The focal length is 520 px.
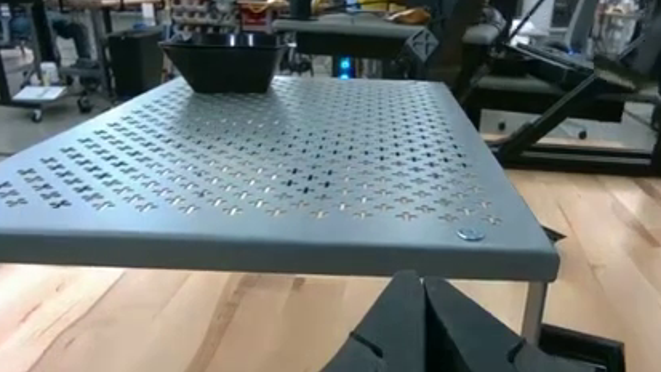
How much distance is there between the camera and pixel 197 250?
0.173m

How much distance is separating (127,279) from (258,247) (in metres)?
0.297

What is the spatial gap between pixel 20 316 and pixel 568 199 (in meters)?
0.566

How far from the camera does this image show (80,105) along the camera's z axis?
3.602 m

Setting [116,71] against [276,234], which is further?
[116,71]

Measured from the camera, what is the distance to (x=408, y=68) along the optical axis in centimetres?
71.7

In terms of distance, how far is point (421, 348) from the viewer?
71 millimetres

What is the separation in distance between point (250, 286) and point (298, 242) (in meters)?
0.266

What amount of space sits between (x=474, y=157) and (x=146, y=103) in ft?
0.685

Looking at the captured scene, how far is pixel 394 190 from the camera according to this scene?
0.210 meters

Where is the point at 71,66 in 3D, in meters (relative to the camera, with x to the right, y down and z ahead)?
(-1.747, -0.805, 3.721)

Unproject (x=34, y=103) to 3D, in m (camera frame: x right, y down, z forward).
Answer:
(-1.839, -0.511, 3.437)

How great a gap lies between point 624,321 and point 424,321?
39.4cm

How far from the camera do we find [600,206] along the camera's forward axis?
59.6 cm

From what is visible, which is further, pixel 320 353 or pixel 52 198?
pixel 320 353

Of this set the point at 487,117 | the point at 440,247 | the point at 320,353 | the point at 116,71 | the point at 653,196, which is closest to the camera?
the point at 440,247

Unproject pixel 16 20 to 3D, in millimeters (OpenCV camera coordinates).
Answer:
(-2099, -1111, 3733)

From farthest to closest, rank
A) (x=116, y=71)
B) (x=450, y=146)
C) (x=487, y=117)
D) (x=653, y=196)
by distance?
(x=116, y=71)
(x=487, y=117)
(x=653, y=196)
(x=450, y=146)

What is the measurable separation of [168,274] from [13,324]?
0.109 meters

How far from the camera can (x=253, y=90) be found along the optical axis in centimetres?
38.4

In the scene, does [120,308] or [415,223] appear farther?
[120,308]

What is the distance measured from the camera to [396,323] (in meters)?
0.079

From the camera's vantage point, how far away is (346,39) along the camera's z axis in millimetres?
1057
